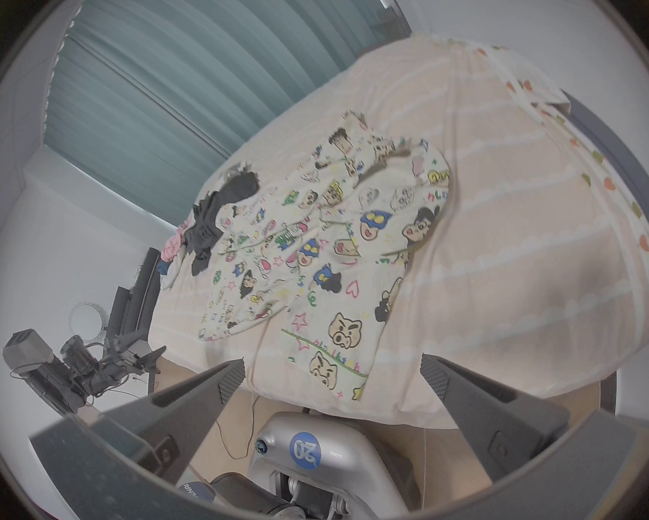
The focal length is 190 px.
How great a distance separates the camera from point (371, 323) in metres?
0.211

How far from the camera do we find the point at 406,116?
27.3 centimetres

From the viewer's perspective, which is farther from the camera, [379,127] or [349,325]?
[379,127]

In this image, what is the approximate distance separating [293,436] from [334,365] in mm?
355

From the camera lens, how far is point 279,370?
0.880 feet

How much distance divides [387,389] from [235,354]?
30.0 cm

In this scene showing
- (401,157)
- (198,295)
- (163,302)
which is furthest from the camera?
(163,302)

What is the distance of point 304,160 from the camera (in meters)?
0.496

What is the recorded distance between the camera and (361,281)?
0.772 feet

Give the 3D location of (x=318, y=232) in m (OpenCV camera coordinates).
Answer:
(-0.010, -0.046, 0.323)

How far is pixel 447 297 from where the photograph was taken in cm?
17.5

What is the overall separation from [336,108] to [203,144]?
1.572 metres

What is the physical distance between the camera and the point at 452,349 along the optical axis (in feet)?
0.517

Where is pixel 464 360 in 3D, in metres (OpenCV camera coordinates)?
(0.141, 0.100, 0.147)

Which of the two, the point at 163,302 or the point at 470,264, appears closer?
the point at 470,264

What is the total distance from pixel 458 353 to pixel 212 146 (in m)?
2.088

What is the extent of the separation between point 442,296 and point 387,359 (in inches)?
3.58

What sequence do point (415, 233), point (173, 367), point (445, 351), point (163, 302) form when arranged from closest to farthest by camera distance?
point (445, 351) → point (415, 233) → point (163, 302) → point (173, 367)

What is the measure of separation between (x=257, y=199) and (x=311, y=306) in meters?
0.415

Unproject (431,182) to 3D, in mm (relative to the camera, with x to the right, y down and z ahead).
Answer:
(140, -102, 217)

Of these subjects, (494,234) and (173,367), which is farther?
(173,367)

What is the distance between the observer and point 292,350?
262 mm

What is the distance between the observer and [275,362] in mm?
277
